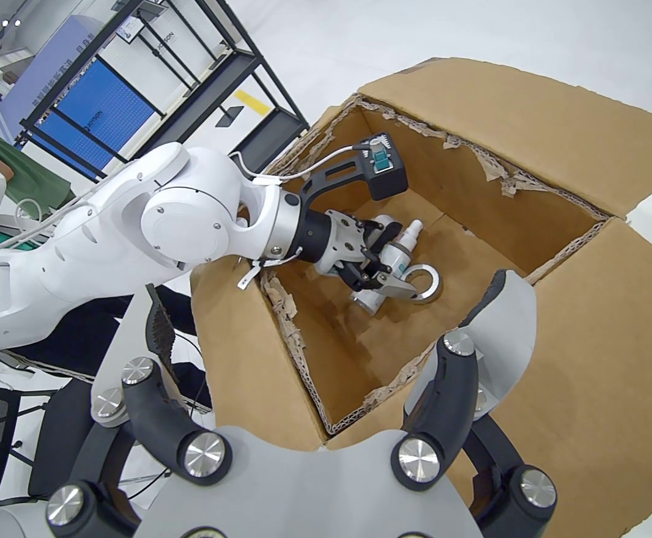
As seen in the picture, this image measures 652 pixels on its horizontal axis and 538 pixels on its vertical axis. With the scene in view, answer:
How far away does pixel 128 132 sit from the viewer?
2.84m

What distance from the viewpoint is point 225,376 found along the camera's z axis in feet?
0.89

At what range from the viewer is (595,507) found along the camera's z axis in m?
0.13

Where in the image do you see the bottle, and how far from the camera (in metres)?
(401, 250), 0.368 metres

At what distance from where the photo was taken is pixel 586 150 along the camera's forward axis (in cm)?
18.5

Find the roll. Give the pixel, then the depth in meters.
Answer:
(427,279), 0.372 meters

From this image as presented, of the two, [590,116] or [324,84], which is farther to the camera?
[324,84]

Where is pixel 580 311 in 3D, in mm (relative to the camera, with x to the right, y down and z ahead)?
(139, 24, 155)

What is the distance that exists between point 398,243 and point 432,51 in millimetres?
1853

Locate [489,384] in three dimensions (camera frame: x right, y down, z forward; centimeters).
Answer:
(4.5, 3.2, 8.1)

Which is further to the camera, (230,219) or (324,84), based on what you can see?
(324,84)

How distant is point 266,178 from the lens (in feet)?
0.95

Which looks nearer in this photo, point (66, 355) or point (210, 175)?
point (210, 175)

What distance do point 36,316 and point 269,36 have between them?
388.4 centimetres

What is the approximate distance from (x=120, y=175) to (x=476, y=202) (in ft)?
1.11

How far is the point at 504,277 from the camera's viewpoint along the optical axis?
0.310ft

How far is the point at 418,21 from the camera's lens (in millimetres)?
1827

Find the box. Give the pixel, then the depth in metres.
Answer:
(591, 323), 0.151 metres

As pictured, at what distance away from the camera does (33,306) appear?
0.927 feet

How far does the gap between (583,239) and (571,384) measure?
8.7 centimetres
